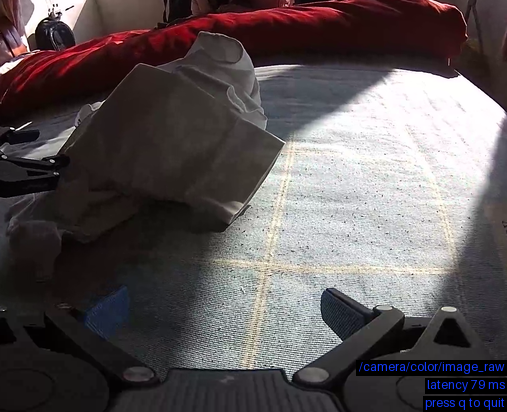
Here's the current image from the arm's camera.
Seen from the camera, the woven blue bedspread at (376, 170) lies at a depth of 0.284 meters.
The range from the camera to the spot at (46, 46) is 1.332 meters.
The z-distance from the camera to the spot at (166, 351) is 0.171 meters.
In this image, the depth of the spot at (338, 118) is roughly 0.371 meters.
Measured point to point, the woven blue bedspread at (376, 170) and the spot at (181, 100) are 0.200 meters apart.
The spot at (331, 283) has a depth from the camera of 0.198 meters.
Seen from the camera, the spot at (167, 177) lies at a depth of 0.256 meters.
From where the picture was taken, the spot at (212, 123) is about 0.251 meters away.
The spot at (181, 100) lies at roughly 0.246 meters from the camera.
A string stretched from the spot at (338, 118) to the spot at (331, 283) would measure 0.248 meters.
